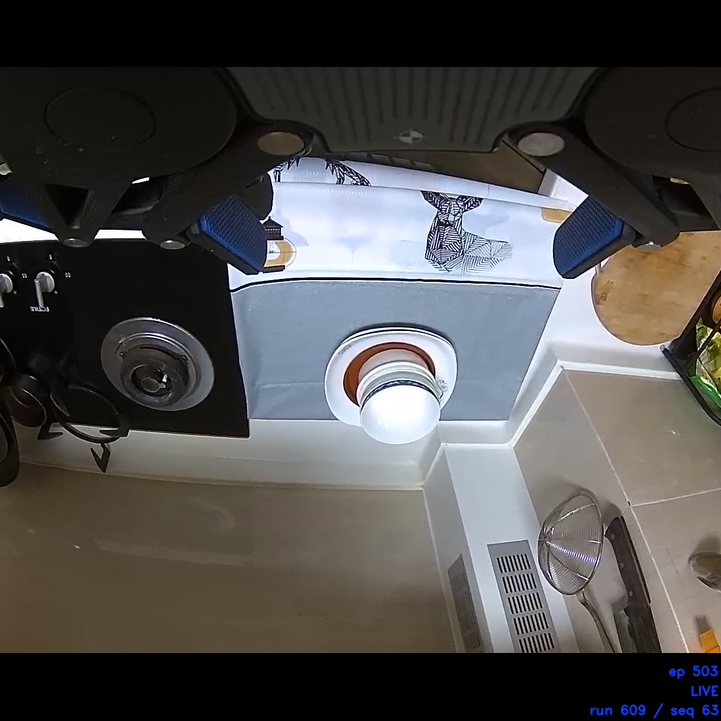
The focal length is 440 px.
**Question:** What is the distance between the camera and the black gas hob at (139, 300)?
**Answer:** 627 mm

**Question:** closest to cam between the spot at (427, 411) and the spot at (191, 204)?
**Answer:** the spot at (191, 204)

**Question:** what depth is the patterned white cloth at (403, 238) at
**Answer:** 600 mm

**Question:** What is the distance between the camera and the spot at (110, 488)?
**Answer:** 813 mm

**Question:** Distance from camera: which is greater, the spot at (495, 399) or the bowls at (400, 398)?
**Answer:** the spot at (495, 399)

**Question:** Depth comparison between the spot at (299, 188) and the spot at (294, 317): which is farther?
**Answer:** the spot at (294, 317)

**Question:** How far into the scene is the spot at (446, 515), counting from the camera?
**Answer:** 802 mm

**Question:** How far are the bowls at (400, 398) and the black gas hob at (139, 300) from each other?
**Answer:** 434 mm

